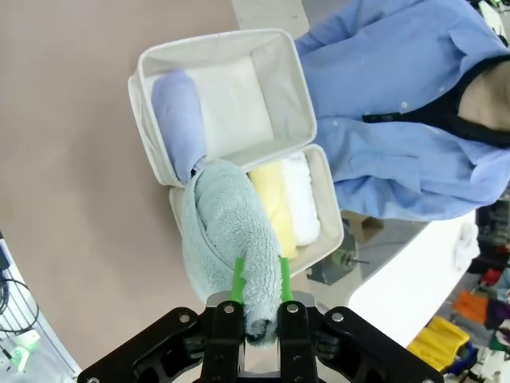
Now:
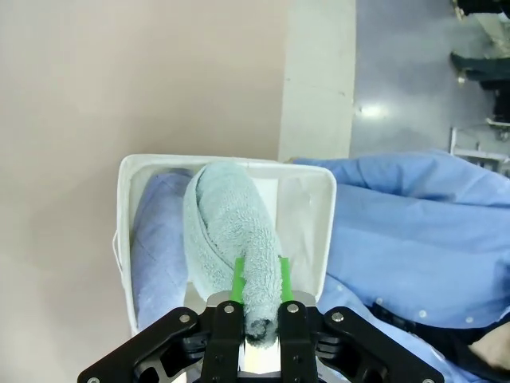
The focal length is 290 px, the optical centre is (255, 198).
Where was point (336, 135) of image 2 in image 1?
hidden
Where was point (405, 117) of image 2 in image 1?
hidden
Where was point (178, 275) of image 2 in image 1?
[195, 123]
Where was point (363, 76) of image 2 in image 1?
out of view
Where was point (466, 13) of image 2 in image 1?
out of view
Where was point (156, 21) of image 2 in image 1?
out of view
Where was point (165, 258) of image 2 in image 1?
[180, 116]
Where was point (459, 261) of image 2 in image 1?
[409, 51]
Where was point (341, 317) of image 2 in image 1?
on the gripper
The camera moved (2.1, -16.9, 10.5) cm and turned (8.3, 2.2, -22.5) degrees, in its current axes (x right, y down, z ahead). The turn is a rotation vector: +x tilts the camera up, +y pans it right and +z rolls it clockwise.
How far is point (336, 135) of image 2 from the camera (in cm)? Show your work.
Same point in image 1: hidden, so can't triangulate
Depth ≈ 168.0 cm
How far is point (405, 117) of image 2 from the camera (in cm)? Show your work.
Same point in image 1: hidden, so can't triangulate
Depth ≈ 201.3 cm
